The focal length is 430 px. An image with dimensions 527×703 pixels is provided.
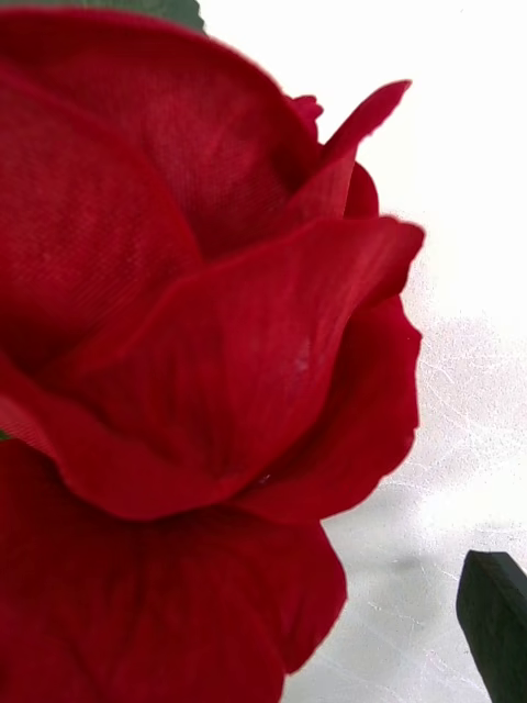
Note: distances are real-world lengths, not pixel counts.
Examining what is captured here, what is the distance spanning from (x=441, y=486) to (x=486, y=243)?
0.062 metres

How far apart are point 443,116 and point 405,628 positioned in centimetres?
13.1

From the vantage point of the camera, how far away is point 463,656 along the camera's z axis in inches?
4.67

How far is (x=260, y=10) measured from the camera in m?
0.094

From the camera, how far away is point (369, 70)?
9.6cm

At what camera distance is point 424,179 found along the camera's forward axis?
0.100 m

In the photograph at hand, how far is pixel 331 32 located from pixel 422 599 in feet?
0.467

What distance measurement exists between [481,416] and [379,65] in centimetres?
8.7

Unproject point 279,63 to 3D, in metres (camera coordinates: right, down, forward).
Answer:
(0.005, -0.065, 0.095)

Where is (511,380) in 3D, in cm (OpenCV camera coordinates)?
(6.3, 0.7, 10.7)

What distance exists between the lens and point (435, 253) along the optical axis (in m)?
0.102

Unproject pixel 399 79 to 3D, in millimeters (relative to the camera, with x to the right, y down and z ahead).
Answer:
(32, -62, 96)

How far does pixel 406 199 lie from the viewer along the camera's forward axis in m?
0.100

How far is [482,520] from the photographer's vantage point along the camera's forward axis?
0.369 ft

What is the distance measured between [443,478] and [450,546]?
0.020 m

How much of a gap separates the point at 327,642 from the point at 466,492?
0.183 feet

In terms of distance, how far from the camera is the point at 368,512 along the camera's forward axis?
112mm

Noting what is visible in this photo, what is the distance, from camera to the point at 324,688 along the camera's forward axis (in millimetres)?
119
